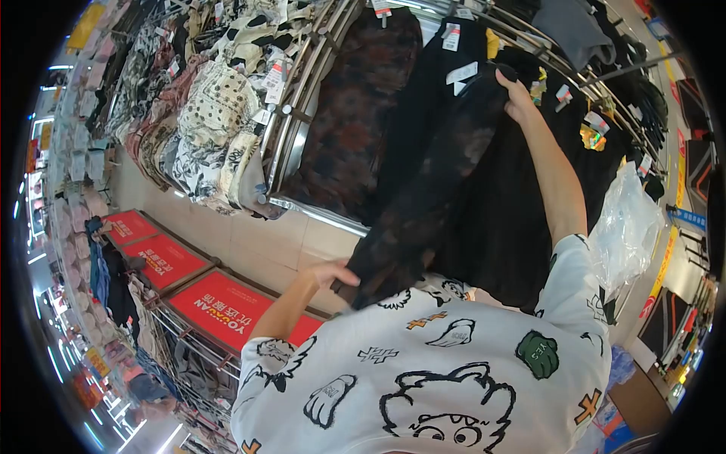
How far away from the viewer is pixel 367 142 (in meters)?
0.62

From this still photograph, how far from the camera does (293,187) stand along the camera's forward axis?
66.0cm

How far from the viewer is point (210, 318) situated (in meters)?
1.01

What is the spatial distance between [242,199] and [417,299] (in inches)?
19.01

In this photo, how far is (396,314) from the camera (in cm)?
38.6

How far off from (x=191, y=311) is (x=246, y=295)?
433mm

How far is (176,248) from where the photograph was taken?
4.785 ft

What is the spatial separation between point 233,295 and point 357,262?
129.6 cm

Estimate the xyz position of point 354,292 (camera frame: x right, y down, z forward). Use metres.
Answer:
(-0.031, 0.132, 0.426)

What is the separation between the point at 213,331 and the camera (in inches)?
36.41

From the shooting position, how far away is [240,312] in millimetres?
1198

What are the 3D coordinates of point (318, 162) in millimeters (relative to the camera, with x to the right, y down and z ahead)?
(-150, -172, 640)

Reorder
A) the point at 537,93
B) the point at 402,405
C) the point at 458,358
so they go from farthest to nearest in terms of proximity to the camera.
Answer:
1. the point at 537,93
2. the point at 458,358
3. the point at 402,405

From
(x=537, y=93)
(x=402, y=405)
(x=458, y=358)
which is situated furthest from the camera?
(x=537, y=93)

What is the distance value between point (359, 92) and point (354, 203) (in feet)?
1.04

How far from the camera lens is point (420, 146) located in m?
0.57

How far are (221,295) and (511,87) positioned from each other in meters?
1.73

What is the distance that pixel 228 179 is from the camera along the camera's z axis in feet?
1.73

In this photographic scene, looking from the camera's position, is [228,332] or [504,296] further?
[228,332]

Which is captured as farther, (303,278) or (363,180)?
(363,180)

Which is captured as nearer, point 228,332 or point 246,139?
point 246,139

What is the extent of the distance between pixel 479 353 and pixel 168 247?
2208 mm

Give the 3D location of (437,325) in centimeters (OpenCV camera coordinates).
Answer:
(10.6, 16.3, 33.1)
